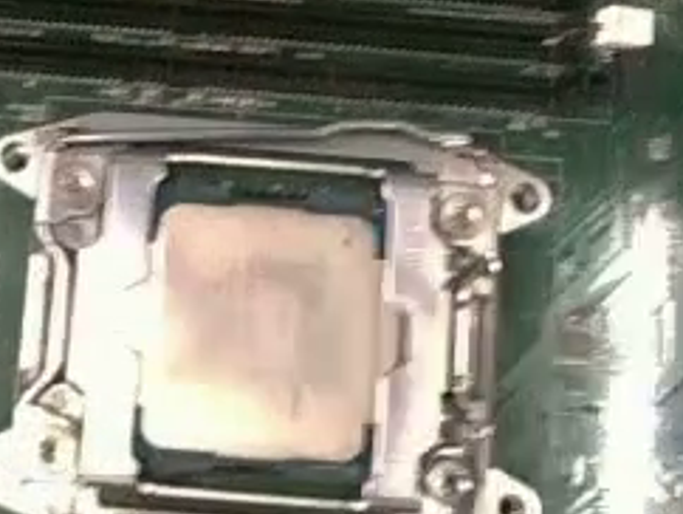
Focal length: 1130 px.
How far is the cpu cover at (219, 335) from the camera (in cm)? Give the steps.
Physical size ~ 8.4 cm
Edges: (20, 328), (494, 345)
Size in the image = sqrt((494 - 20)**2 + (345 - 328)**2) = 474 px
Depth = focal length * physical size / size in the image = 1130 * 8.4 / 474 = 20.0 cm
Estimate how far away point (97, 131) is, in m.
0.203
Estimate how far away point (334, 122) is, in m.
0.207
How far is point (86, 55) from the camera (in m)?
0.208
